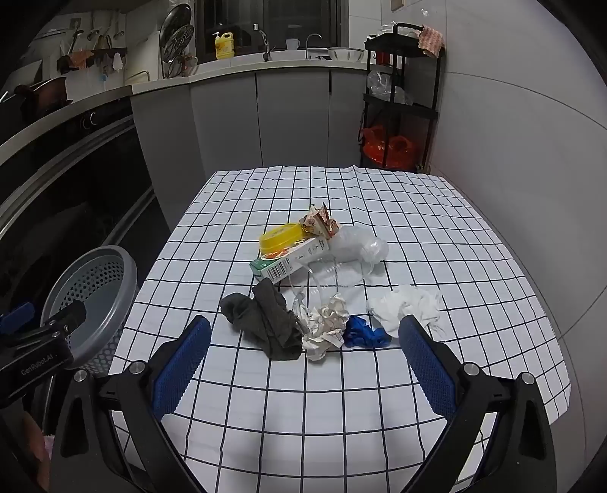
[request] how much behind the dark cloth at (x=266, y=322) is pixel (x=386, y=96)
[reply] 44.3 centimetres
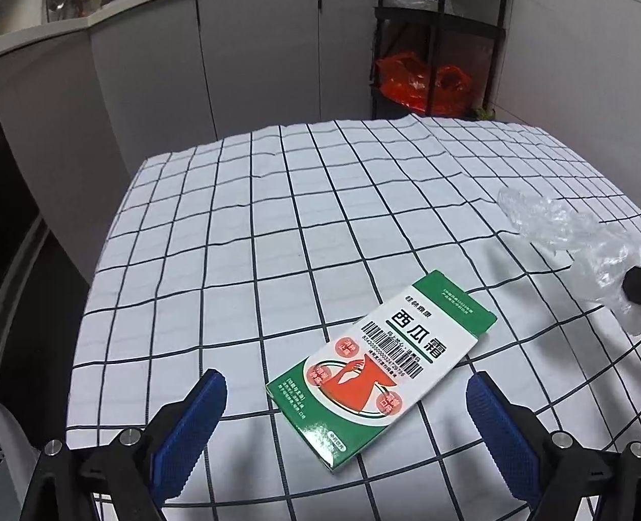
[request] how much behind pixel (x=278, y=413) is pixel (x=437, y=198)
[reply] 12.3 centimetres
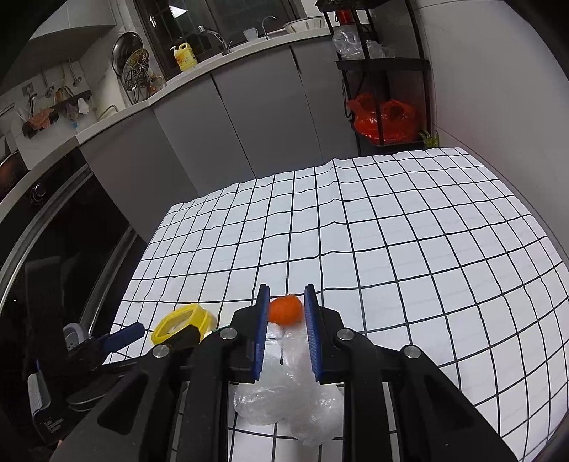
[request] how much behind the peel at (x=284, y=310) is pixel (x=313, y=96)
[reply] 58.6 centimetres
